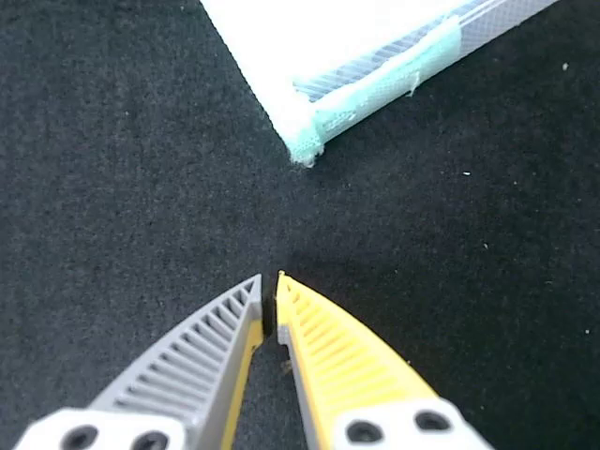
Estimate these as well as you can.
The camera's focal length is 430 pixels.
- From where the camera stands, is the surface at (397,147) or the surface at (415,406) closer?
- the surface at (415,406)
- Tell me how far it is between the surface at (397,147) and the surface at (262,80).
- approximately 4.9 cm
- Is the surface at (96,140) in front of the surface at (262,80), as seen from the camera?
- nope
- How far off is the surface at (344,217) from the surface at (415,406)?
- approximately 7.1 cm
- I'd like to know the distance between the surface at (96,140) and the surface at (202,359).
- approximately 9.2 cm
